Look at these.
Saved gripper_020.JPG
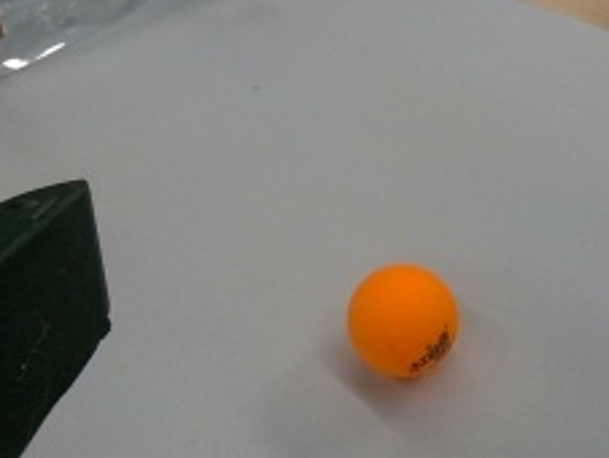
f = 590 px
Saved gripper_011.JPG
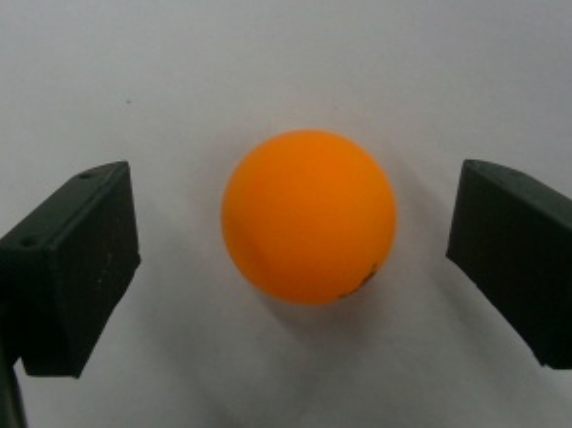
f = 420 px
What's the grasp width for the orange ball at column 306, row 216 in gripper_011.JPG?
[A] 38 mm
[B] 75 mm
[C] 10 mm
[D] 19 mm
A
